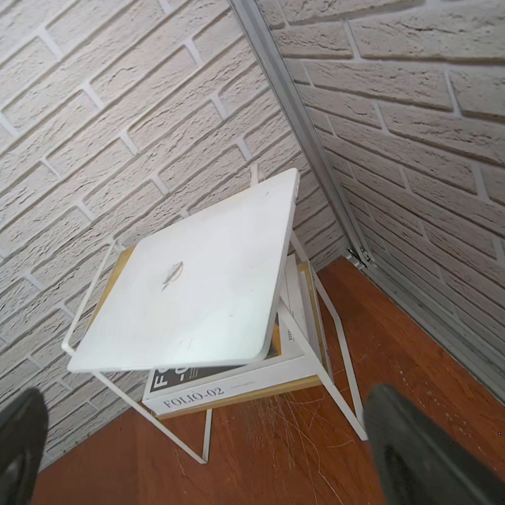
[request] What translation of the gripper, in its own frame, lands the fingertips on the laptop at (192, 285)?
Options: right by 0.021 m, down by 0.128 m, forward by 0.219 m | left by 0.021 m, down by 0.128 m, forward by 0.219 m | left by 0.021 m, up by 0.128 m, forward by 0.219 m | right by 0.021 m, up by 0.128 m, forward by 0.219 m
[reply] left by 0.021 m, down by 0.128 m, forward by 0.219 m
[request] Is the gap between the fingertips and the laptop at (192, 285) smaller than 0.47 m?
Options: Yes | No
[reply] Yes
